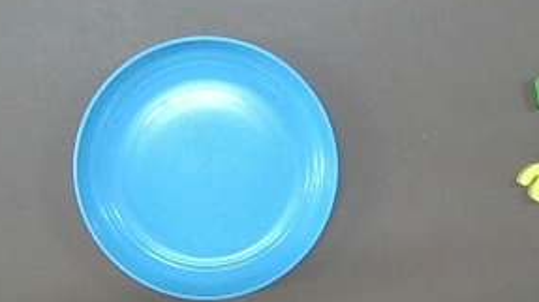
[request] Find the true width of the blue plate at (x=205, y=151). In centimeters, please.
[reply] 19.7 centimeters
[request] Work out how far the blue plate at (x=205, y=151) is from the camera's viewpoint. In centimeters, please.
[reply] 55.9 centimeters
